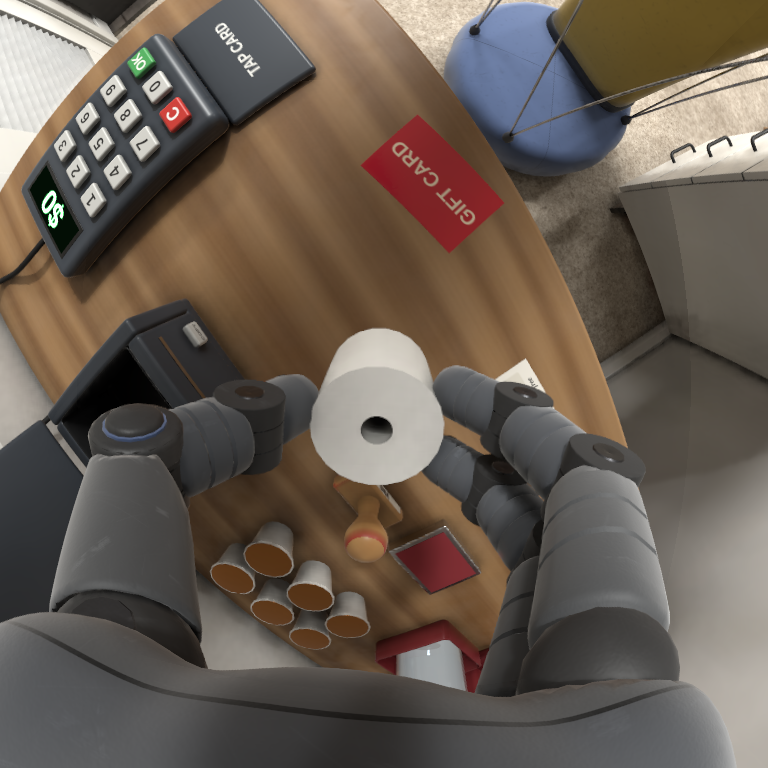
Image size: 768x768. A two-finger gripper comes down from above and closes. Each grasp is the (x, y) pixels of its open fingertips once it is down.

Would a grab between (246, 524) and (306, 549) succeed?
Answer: Yes

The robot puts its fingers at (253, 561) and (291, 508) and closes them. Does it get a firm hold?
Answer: No

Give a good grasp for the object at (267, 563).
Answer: [[241, 526], [309, 551]]

